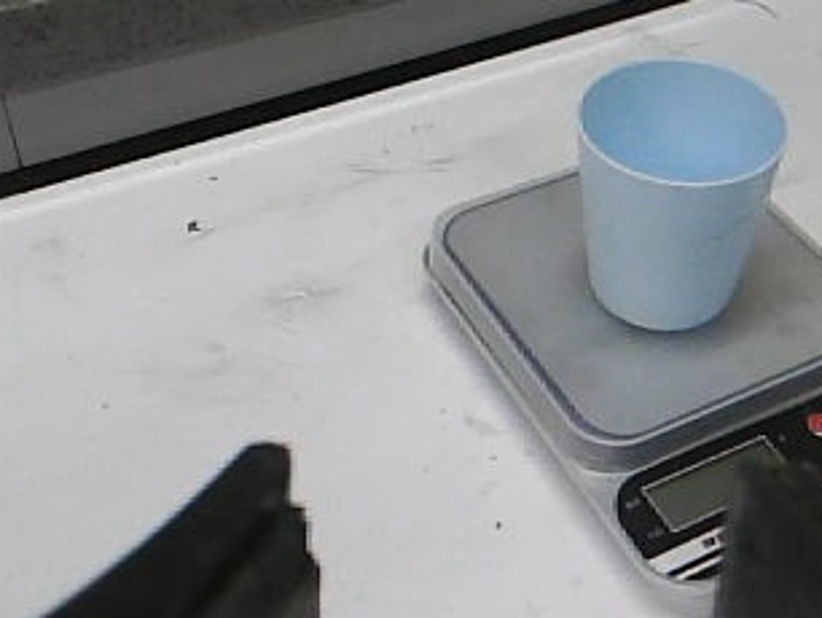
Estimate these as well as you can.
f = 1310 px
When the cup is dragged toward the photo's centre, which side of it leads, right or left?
Left.
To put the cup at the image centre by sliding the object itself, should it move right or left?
Left.
